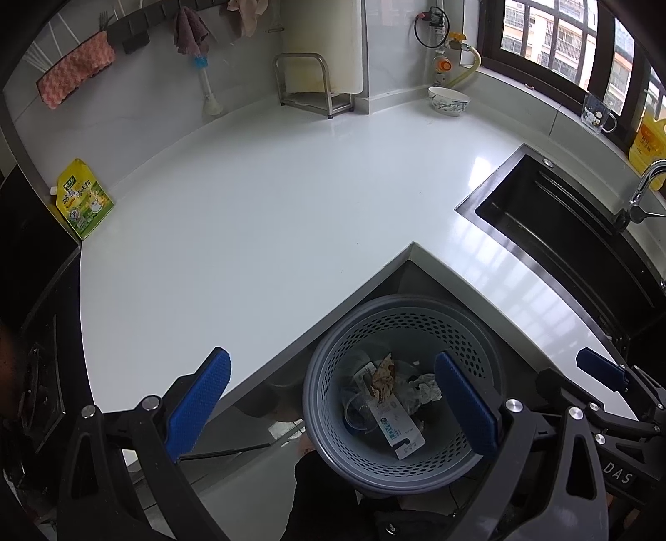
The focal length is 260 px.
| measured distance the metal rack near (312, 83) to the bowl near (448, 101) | 33.8 cm. |
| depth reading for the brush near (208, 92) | 45.2 cm. |
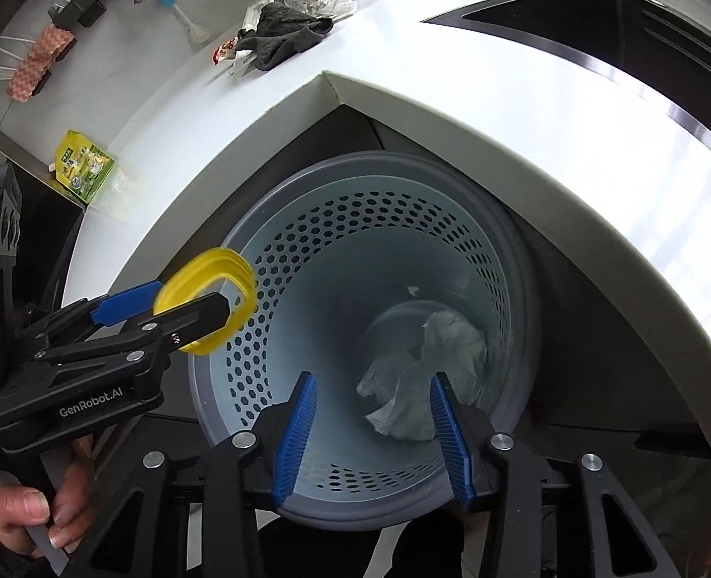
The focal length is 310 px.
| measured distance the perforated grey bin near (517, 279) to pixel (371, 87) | 13.9 cm. |
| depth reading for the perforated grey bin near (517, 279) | 14.5 cm. |
